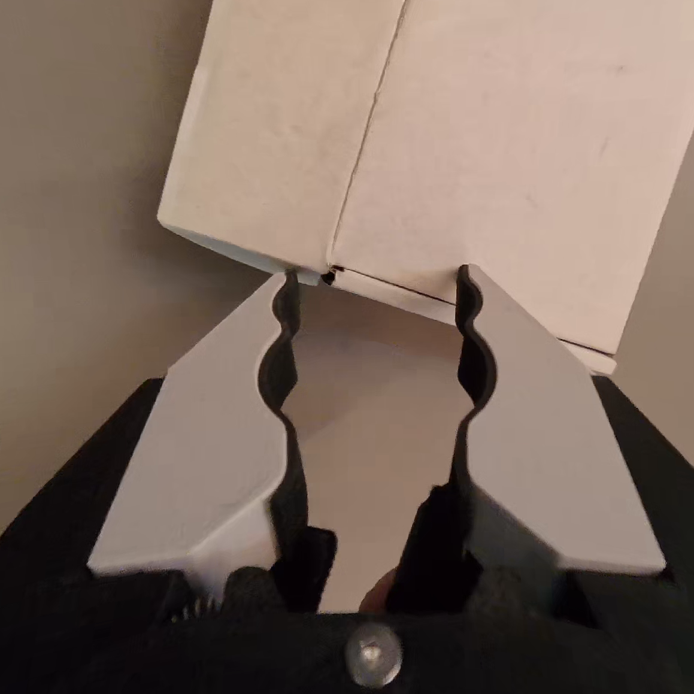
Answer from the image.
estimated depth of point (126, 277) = 18.2 centimeters
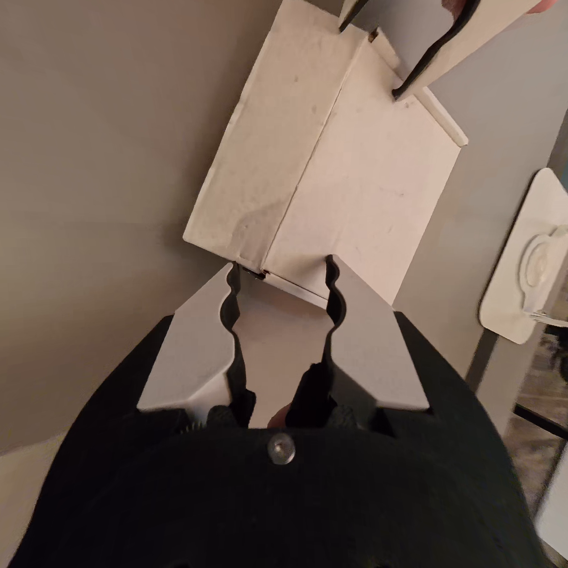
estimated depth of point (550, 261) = 35.2 centimeters
